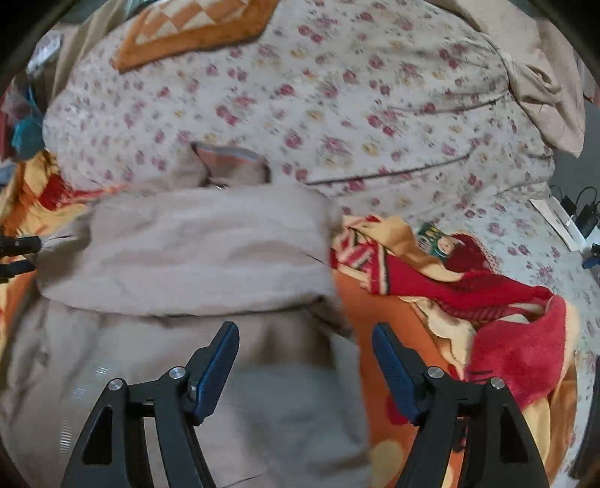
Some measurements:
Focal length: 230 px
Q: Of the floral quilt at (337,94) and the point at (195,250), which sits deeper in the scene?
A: floral quilt
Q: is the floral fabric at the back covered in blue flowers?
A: no, they're pink and red
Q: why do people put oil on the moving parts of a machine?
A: oil cuts down friction so the parts move smoothly and wear out more slowly.
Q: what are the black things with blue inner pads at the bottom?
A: gripper fingers
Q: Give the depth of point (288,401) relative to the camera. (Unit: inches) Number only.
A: 5.4
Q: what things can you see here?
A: a grey garment, floral bedding, a colorful blanket, gripper jaws
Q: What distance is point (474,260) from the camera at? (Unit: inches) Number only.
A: 10.1
